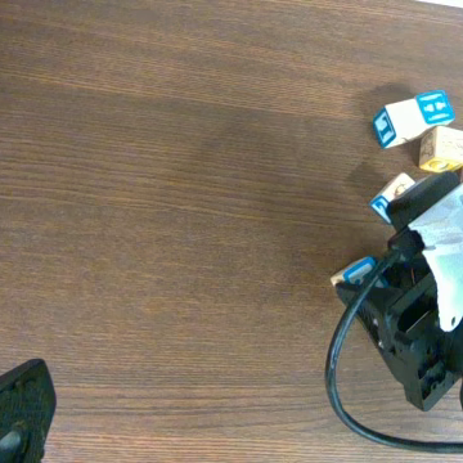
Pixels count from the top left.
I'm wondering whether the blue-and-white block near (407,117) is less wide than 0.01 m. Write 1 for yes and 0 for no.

0

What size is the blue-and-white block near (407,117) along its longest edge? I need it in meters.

Roughly 0.071 m.

